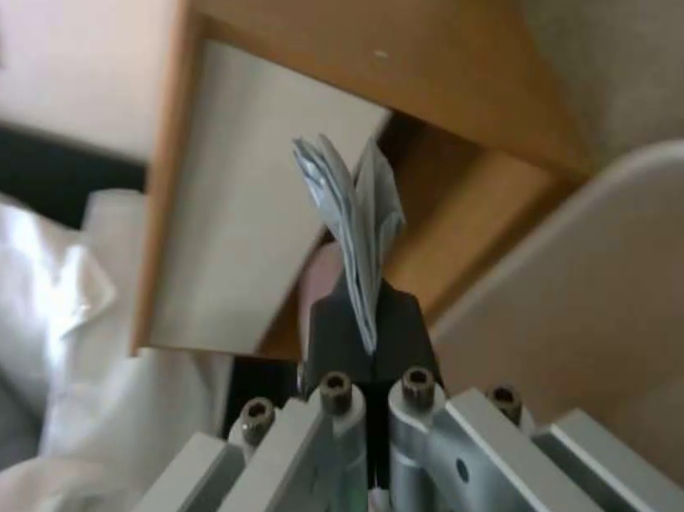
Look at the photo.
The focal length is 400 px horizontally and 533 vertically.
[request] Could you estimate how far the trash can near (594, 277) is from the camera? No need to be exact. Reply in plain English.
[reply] About 24 cm from the camera.
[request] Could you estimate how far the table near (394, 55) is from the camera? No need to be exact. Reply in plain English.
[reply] About 33 cm from the camera.
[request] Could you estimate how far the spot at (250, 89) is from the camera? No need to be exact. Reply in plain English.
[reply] About 28 cm from the camera.
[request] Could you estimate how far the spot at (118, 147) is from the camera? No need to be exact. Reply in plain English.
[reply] About 70 cm from the camera.
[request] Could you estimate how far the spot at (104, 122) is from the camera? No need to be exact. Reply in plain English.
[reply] About 66 cm from the camera.
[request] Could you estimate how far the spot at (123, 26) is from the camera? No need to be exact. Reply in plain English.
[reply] About 56 cm from the camera.
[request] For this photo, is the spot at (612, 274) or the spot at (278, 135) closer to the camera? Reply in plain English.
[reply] The spot at (612, 274) is in front.
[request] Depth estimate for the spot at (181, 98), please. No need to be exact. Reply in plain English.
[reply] About 25 cm from the camera.
